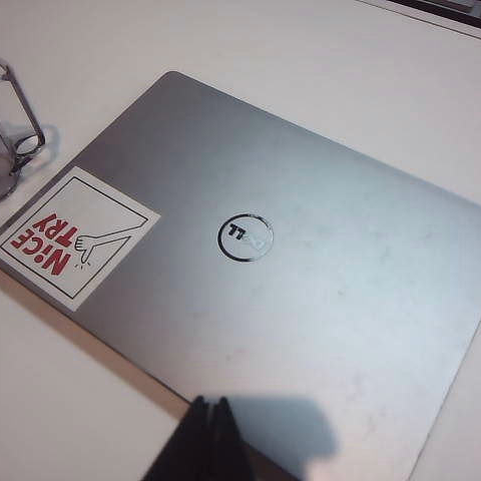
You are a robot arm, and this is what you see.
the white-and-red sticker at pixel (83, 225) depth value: 341 mm
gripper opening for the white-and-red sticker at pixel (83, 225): 89 mm
